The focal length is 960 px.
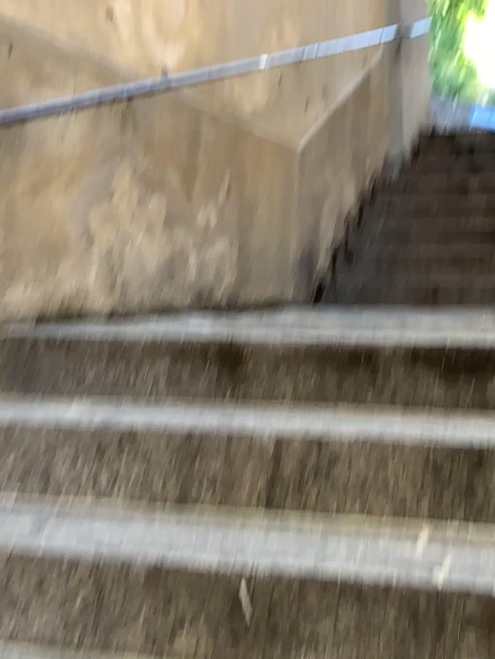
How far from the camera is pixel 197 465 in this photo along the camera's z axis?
184cm

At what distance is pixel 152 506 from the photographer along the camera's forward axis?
1.85 meters

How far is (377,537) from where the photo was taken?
1652mm

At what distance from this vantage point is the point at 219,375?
2.14m

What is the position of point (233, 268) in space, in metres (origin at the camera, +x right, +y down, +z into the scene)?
(-0.05, -0.24, 3.76)

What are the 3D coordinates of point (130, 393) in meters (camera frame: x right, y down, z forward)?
(-0.26, 0.14, 2.18)

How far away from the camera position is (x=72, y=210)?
2611 millimetres

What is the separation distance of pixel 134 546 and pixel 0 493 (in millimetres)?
471

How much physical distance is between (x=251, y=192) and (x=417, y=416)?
2.30m

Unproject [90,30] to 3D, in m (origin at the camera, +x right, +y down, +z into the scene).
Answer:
(-0.44, -0.84, 2.68)

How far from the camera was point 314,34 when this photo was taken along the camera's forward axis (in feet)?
15.6

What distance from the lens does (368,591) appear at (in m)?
1.43

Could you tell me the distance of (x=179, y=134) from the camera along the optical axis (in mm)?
3280

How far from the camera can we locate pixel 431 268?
4831 mm

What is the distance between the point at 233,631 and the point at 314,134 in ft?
11.8
